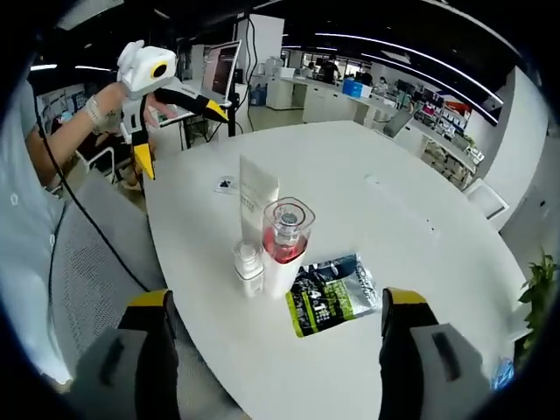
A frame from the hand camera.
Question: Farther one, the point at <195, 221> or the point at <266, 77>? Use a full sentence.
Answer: In this photo, of the point at <195, 221> and the point at <266, 77>, the more distant one is the point at <266, 77>.

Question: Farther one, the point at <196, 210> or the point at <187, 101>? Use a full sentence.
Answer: In this photo, of the point at <196, 210> and the point at <187, 101>, the more distant one is the point at <196, 210>.

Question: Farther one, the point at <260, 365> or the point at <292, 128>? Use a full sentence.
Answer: In this photo, of the point at <260, 365> and the point at <292, 128>, the more distant one is the point at <292, 128>.

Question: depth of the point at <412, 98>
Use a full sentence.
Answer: The point at <412, 98> has a depth from the camera of 3.233m.

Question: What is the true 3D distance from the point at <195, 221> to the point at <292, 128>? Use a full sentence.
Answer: The actual distance between the point at <195, 221> and the point at <292, 128> is close to 0.610m.

